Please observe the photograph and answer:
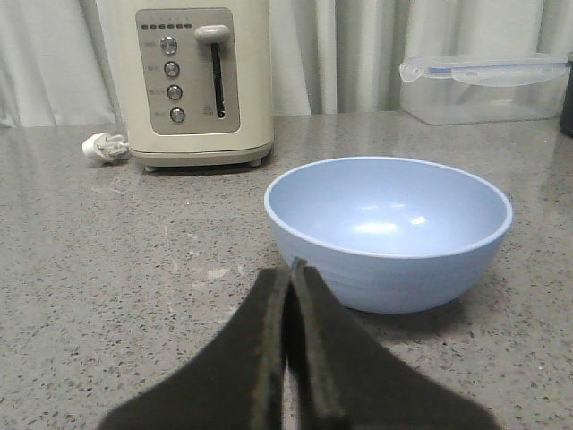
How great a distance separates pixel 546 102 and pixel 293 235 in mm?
544

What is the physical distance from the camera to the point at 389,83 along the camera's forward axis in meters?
0.717

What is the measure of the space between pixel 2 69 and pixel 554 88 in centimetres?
76.3

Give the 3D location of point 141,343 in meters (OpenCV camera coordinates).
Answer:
(-0.074, 0.075, 0.225)

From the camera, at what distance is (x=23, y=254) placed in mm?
311

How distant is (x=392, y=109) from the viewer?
0.728 meters

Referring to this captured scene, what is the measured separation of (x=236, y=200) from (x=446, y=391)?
33.1 cm

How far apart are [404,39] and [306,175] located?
48.6 centimetres

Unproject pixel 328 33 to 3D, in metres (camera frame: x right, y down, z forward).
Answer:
(0.060, -0.239, 0.652)

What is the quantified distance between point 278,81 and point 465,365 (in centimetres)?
53.5

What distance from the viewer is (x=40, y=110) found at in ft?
2.139

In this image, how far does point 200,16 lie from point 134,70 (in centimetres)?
7.8

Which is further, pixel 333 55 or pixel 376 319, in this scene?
pixel 333 55

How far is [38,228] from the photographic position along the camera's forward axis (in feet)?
1.143

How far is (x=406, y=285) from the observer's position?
0.198 m

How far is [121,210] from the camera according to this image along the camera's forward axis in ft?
1.228

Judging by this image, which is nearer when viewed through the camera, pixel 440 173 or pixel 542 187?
pixel 440 173

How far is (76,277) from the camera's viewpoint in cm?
28.2

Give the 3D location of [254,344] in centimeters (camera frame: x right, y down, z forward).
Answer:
(-0.6, 2.6, 7.8)

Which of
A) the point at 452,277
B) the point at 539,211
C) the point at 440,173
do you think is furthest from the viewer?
the point at 539,211

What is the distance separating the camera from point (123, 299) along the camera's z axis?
25.9cm

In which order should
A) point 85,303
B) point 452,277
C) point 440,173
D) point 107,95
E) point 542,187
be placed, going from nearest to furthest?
point 452,277
point 85,303
point 440,173
point 542,187
point 107,95

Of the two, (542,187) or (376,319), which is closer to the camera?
(376,319)
